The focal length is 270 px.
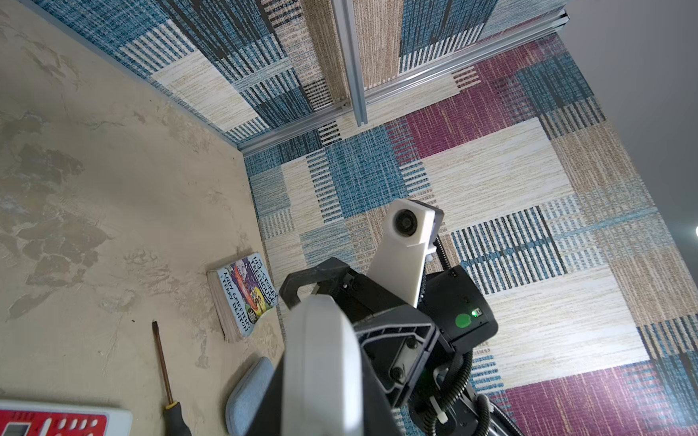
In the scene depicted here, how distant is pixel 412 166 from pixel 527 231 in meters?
0.312

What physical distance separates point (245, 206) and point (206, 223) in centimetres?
18.7

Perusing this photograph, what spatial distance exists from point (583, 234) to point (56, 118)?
0.978m

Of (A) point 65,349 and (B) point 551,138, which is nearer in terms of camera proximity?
(A) point 65,349

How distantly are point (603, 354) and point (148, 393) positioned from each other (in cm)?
86.6

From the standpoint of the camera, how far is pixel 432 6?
0.554 m

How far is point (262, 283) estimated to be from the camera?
2.069 ft

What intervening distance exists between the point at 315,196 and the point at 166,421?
0.574 m

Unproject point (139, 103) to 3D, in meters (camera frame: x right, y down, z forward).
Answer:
(-0.360, -0.184, 0.417)

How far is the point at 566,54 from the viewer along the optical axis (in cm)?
71.7

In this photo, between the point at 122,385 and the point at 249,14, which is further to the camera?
the point at 249,14

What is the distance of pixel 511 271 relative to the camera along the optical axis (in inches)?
27.48

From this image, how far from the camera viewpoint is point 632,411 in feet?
2.087

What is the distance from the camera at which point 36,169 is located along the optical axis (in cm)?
24.8

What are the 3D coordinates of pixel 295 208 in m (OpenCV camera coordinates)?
(-0.167, -0.029, 0.800)

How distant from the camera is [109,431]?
24.8 centimetres

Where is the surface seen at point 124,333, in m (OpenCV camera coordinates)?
(-0.270, 0.130, 0.301)

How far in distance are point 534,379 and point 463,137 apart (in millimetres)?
565

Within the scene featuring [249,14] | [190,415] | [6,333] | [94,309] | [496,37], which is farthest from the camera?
[496,37]

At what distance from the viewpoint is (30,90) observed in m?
0.259

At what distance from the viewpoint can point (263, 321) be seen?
63.9 cm

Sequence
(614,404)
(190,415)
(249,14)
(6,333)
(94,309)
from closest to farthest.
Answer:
(6,333), (94,309), (190,415), (249,14), (614,404)
